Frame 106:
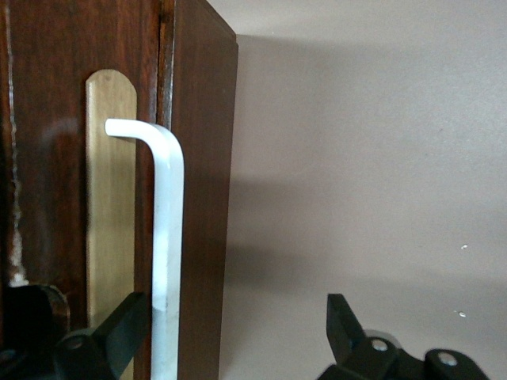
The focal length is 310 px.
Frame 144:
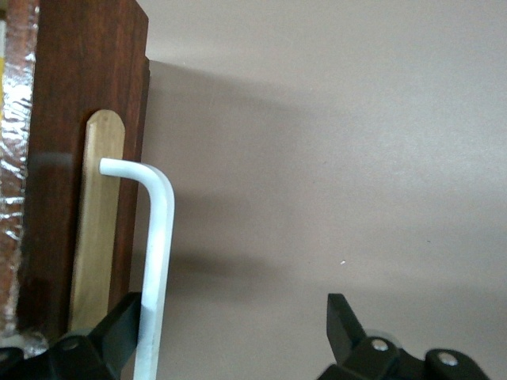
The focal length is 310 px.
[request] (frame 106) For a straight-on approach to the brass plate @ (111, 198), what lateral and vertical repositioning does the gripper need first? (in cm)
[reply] Left: 5.4 cm, up: 6.2 cm
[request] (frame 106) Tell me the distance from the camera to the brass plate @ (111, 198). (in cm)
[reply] 13.7 cm
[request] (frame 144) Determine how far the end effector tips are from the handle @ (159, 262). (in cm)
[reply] 5.3 cm
